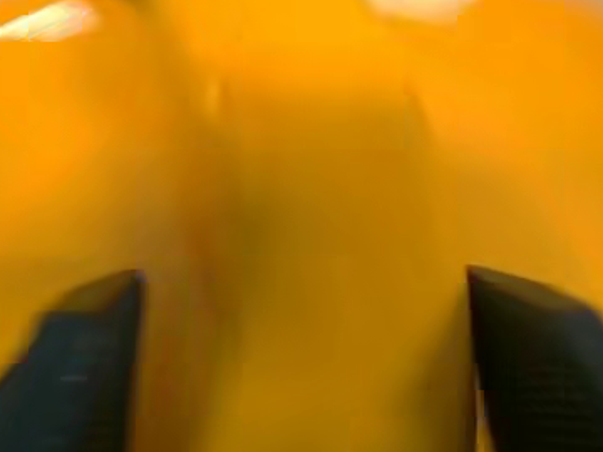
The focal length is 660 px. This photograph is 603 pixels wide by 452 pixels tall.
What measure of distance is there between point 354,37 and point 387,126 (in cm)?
1.8

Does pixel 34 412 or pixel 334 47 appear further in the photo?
pixel 334 47

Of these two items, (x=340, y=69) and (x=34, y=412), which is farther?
(x=340, y=69)

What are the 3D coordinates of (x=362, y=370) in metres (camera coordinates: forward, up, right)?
(0.085, -0.019, 0.008)

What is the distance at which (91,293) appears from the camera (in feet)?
0.280

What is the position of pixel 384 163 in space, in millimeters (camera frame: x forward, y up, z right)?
(98, 9, 12)

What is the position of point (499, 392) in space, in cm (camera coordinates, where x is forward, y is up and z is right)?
(8.7, -2.2, 2.5)

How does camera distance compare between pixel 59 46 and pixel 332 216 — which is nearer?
pixel 332 216

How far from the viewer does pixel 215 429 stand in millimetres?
83

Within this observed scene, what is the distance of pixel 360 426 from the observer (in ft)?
0.268

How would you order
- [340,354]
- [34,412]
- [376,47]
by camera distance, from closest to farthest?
[34,412] < [340,354] < [376,47]

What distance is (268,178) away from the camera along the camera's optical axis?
94 mm

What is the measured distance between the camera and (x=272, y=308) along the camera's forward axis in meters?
0.088

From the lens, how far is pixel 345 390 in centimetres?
8.4

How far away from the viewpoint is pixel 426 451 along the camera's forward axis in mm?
83

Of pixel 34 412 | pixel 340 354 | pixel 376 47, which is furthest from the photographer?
pixel 376 47

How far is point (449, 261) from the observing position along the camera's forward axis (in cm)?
9.8

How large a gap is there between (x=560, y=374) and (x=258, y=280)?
0.126 ft

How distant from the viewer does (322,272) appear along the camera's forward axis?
0.291 ft

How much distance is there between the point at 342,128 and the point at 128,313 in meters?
0.040

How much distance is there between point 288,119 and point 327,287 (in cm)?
2.6

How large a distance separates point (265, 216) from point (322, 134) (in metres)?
0.015
